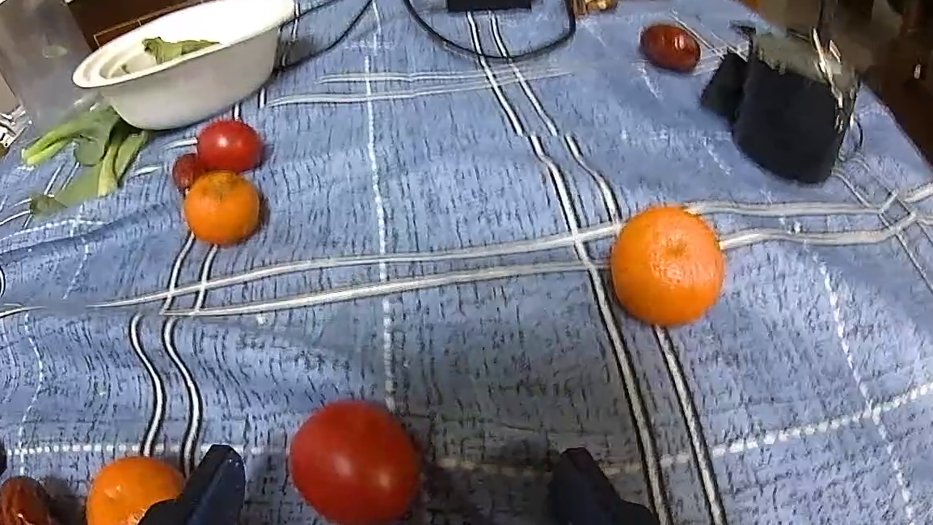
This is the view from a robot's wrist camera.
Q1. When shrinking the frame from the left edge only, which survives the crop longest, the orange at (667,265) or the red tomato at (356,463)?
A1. the orange

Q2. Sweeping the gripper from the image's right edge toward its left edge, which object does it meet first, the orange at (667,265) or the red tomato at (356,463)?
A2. the orange

